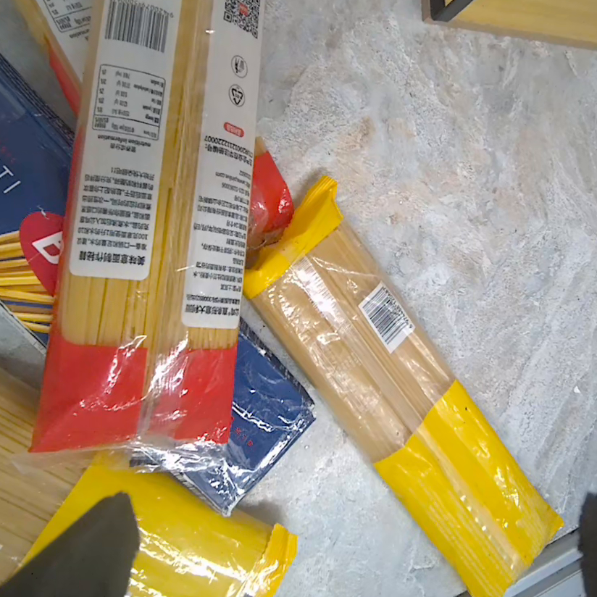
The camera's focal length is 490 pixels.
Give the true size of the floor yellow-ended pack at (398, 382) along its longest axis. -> 28.2 cm.
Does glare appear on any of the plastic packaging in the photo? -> Yes, bright reflections are visible.
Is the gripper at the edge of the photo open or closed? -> Open, with its fingers apart.
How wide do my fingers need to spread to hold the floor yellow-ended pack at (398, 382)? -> 7.9 cm.
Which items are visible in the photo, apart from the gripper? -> Several packs of noodles or pasta, a mottled grey surface, and part of a wood-coloured object.
